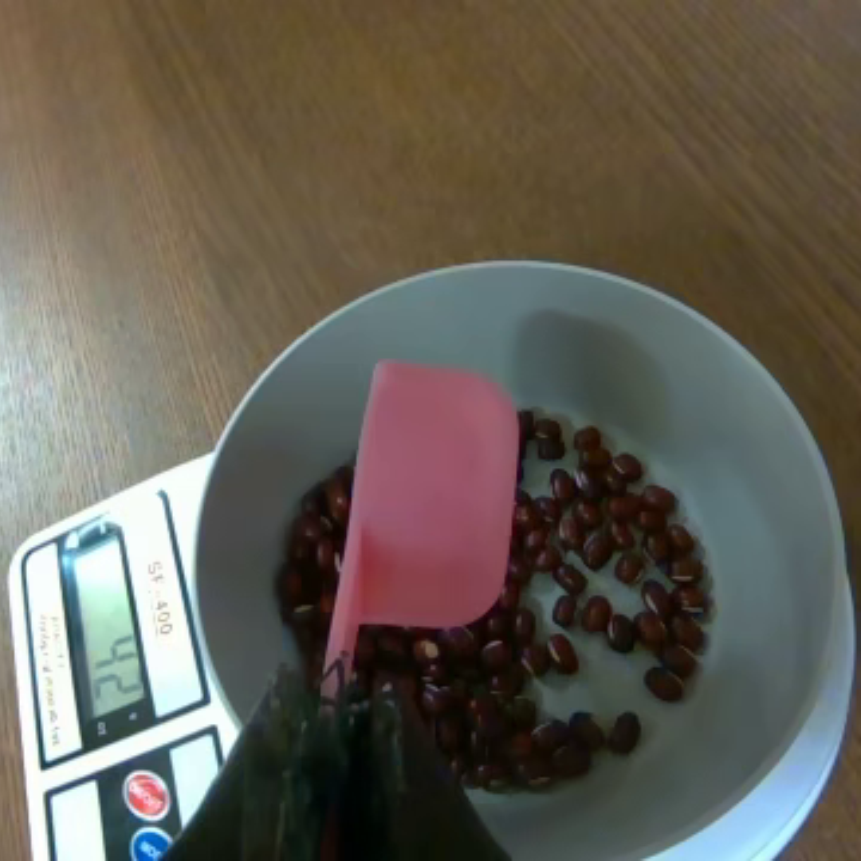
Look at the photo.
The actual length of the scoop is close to 1.6 in.
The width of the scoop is 0.9 in.
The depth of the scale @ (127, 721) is 8.4 in.
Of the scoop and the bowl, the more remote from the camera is the bowl.
